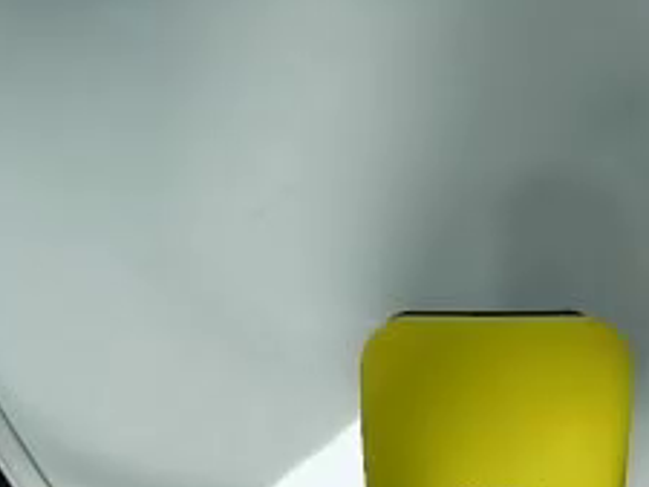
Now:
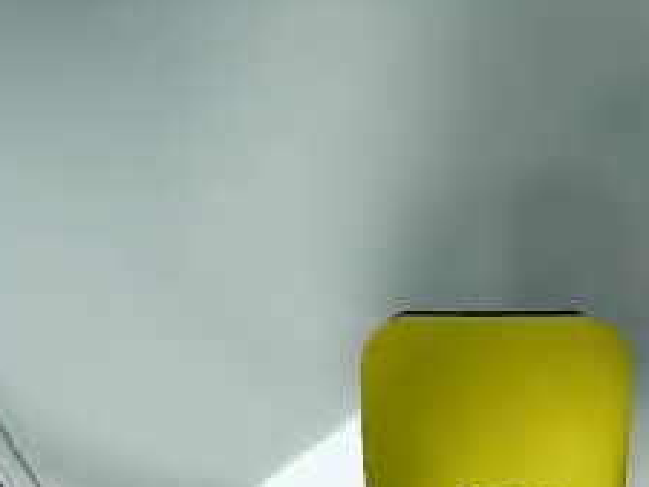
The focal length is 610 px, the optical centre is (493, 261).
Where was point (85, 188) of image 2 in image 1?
[90, 194]
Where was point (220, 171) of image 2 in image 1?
[224, 174]
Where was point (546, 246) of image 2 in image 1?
[549, 242]
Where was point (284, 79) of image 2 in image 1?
[285, 81]
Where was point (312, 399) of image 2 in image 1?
[315, 399]
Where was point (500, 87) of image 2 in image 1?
[501, 85]
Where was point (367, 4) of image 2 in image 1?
[367, 4]
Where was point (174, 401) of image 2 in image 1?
[183, 403]
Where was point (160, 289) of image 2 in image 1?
[166, 292]
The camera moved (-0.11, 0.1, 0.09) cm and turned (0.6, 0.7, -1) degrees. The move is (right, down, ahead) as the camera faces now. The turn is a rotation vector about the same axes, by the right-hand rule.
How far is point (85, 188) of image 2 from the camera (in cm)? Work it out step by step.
In image 1: (90, 194)
Lens distortion: too large to triangulate
Depth by eye ≈ 15.5 cm
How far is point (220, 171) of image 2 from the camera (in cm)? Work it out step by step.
In image 1: (224, 174)
Lens distortion: too large to triangulate
Depth by eye ≈ 15.8 cm
